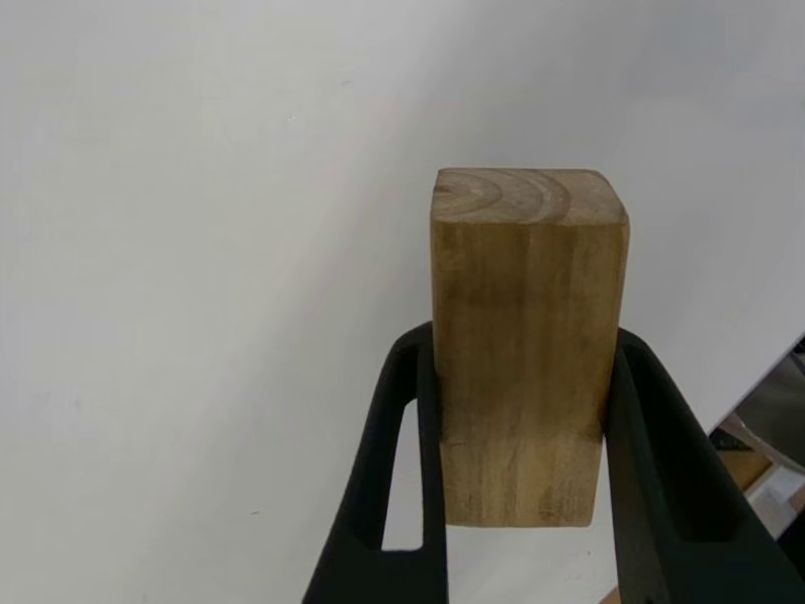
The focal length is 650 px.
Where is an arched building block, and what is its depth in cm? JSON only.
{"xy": [527, 345], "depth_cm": 10.2}
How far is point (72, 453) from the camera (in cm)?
26.3
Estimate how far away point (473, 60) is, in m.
0.20
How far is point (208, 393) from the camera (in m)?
0.25
